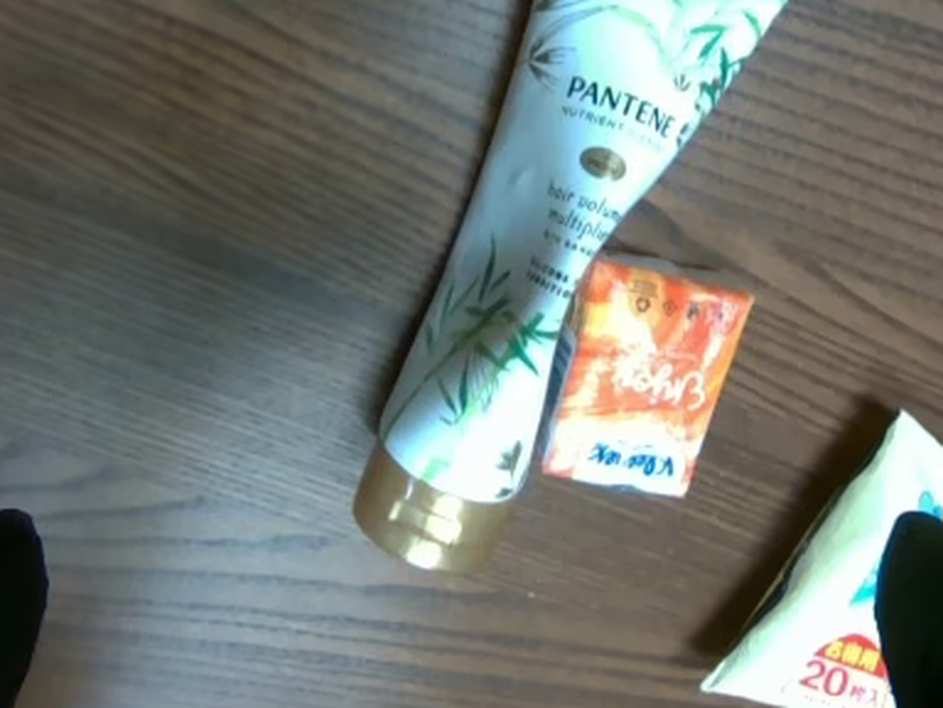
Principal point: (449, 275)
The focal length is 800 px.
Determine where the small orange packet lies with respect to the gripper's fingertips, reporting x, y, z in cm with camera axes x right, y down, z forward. 6.5, -1.8, 15.0
